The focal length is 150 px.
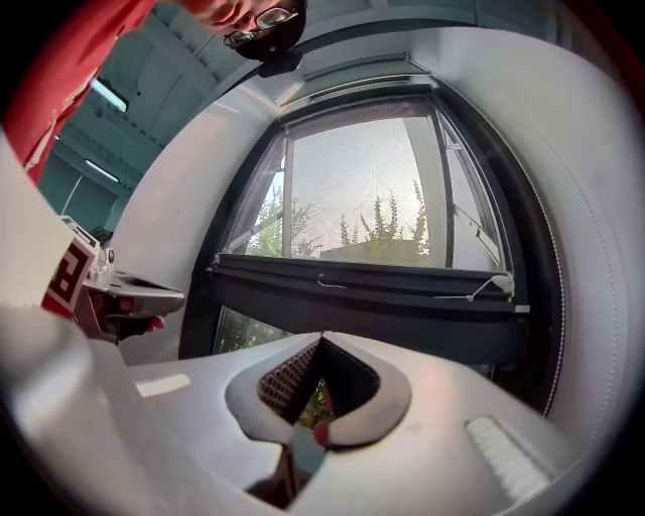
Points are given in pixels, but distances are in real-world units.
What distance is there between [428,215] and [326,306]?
51.2 cm

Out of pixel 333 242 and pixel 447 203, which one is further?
pixel 333 242

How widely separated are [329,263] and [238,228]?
382mm

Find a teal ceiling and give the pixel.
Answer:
(151, 91)

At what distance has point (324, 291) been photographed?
0.24 metres

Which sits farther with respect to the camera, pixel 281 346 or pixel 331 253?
pixel 331 253

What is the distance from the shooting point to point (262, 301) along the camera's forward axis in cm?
29.7

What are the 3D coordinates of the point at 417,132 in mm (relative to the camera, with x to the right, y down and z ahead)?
(396, -509, 453)

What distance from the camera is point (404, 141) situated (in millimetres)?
482

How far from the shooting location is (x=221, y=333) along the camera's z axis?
43.6 centimetres

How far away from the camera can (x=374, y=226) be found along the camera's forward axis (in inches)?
22.40

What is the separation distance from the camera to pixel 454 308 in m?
0.16

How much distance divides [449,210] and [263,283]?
0.59 meters

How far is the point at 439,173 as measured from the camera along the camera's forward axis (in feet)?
1.41

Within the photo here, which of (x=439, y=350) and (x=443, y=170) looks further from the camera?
(x=443, y=170)

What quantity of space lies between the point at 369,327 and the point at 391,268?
0.09 metres

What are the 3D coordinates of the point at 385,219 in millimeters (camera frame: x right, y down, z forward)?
(252, -150, 549)

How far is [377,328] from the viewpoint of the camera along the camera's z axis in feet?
0.67
